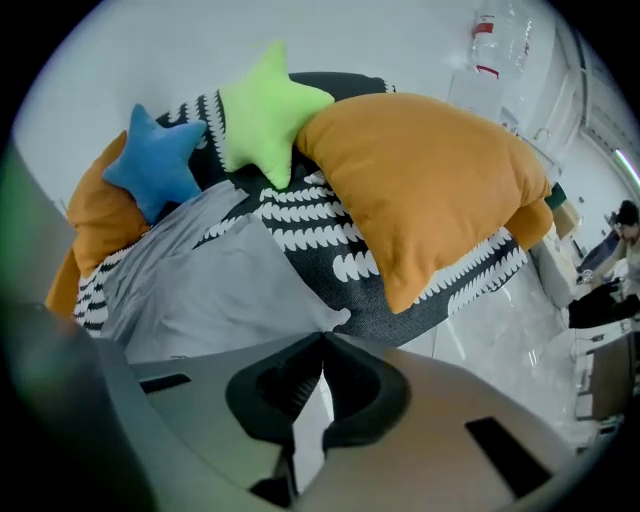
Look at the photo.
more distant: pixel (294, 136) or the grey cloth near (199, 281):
Pixel (294, 136)
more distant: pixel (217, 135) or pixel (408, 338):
Pixel (217, 135)
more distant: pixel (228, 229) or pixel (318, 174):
Pixel (318, 174)
